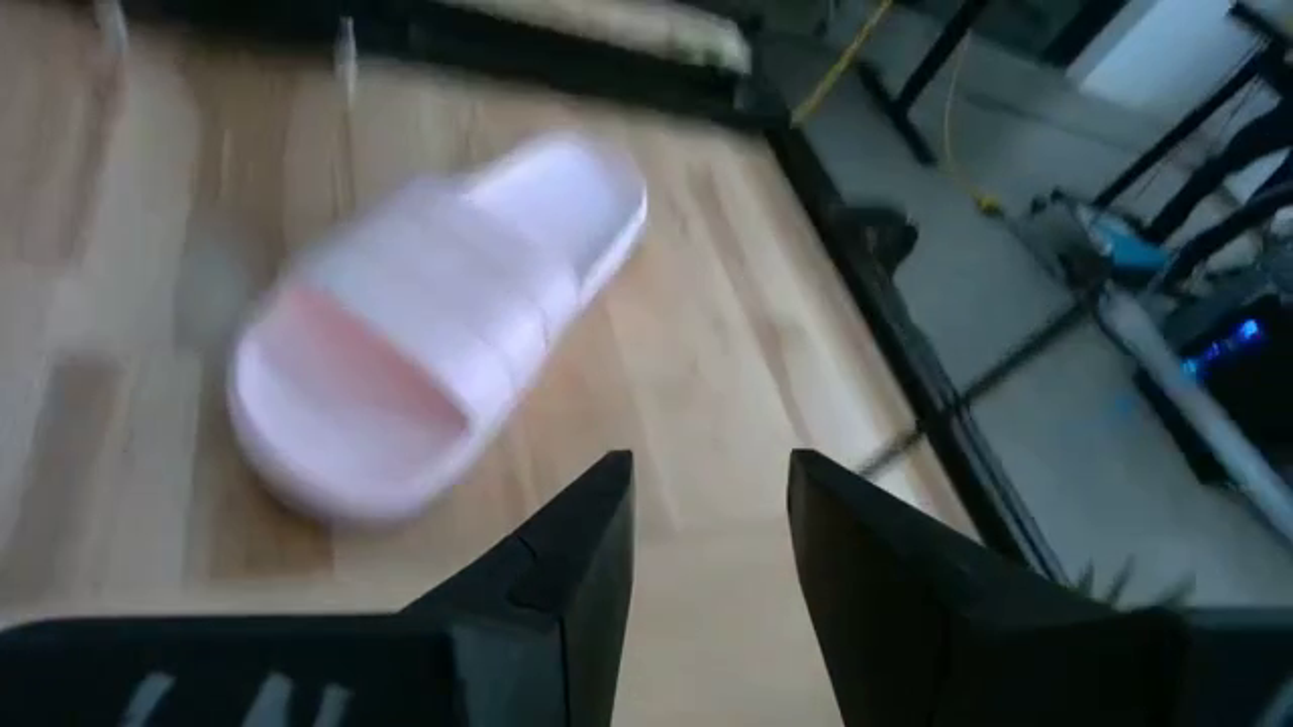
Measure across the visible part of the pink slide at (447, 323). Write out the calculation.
True span ≈ 9.3 cm
Edge pixels: (332, 236), (527, 383)
Span in pixels = √((527 - 332)² + (383 - 236)²) = 244 px
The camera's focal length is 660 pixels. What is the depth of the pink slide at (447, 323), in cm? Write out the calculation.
Depth = focal length × true span / span in pixels = 660 × 9.3 / 244 = 25.2 cm
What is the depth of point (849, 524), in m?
0.080
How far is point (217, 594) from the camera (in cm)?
20.6
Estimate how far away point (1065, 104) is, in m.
4.526
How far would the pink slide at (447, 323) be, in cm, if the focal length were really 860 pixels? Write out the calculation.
Depth = focal length × true span / span in pixels = 860 × 9.3 / 244 = 32.8 cm
